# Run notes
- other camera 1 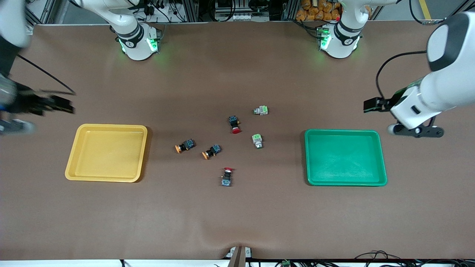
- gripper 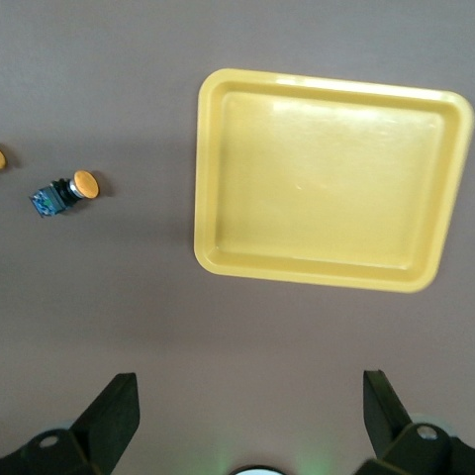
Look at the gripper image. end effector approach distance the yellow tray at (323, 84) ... 31.6 centimeters
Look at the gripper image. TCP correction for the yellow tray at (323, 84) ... 6.9 centimeters right; 20.8 centimeters up
